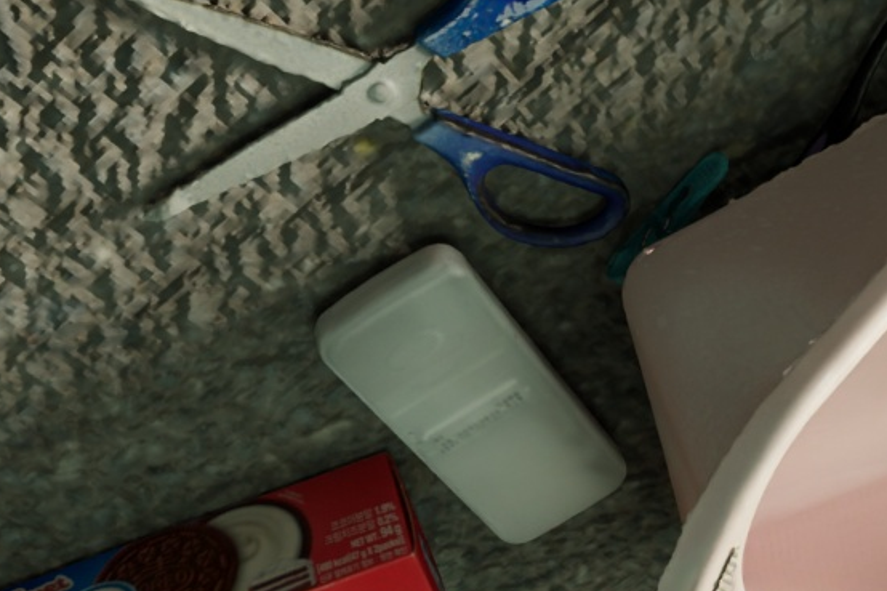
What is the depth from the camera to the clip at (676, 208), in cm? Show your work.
Edges: (728, 157), (610, 279)
Real size parallel to the image plane ~ 5.5 cm
Size in pixels = sqrt((728 - 610)**2 + (279 - 157)**2) = 170 px
Focal length ~ 1470 px
Depth = focal length * real size / size in pixels = 1470 * 5.5 / 170 = 47.6 cm
